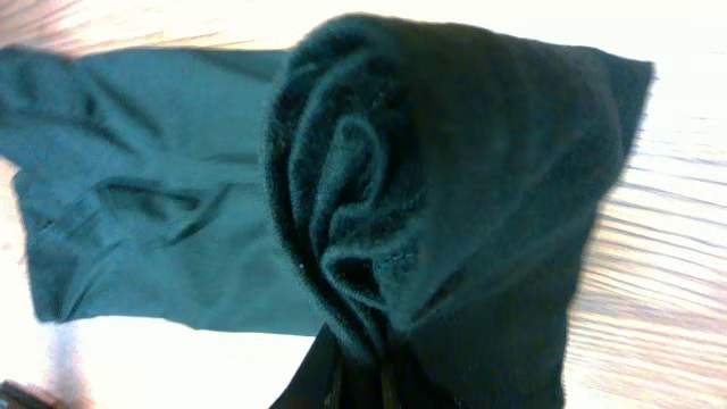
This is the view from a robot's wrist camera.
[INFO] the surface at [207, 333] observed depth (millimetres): 314
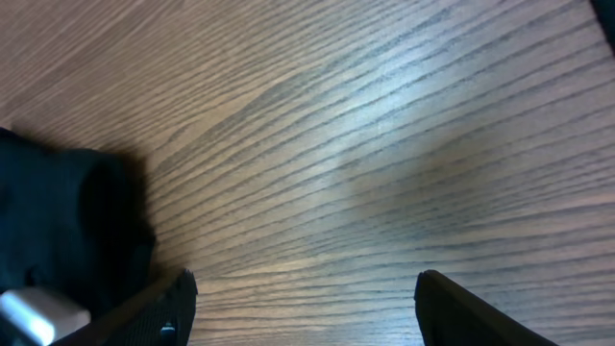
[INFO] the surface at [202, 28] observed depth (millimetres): 219
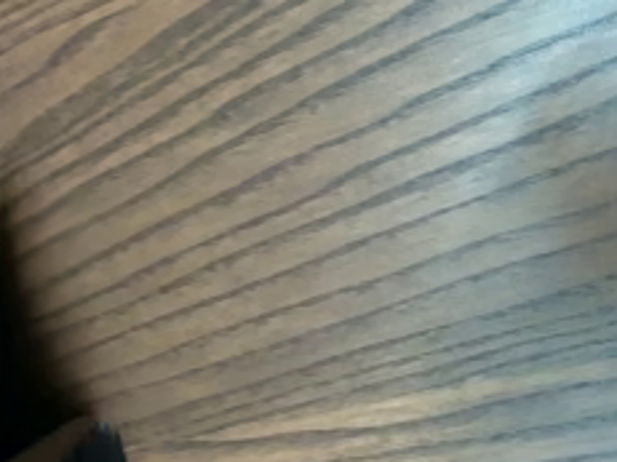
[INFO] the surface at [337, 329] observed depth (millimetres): 231
